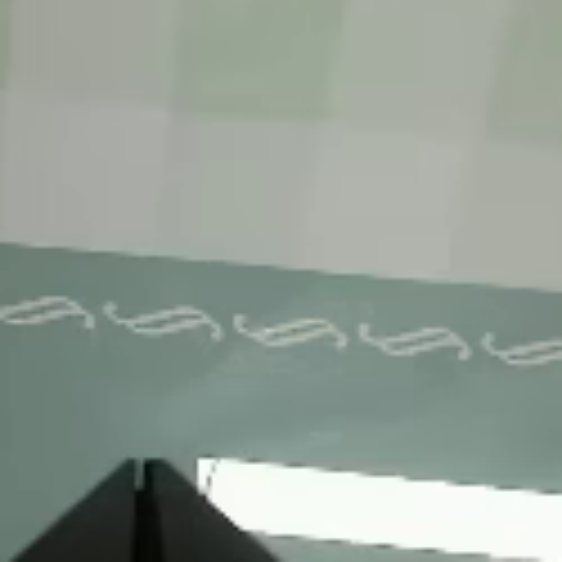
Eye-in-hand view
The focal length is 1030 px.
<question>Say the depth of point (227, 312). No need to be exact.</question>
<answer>12 in.</answer>
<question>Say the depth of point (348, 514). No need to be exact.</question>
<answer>14 in.</answer>
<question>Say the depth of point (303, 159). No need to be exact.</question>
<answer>11 in.</answer>
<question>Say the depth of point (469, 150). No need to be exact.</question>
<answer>12 in.</answer>
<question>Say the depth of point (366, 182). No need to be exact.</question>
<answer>12 in.</answer>
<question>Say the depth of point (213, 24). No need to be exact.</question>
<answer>10 in.</answer>
